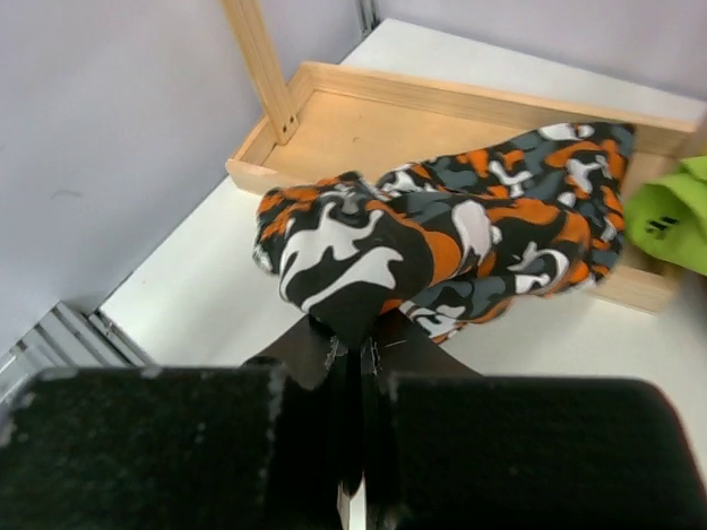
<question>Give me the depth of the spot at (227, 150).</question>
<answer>Estimated at 68.8 cm.</answer>
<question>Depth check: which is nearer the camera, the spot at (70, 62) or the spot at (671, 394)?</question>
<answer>Pretty sure it's the spot at (671, 394).</answer>
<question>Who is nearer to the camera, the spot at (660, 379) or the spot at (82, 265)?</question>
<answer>The nearer one is the spot at (660, 379).</answer>
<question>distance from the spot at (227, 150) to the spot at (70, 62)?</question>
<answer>Roughly 24.3 cm in a straight line.</answer>
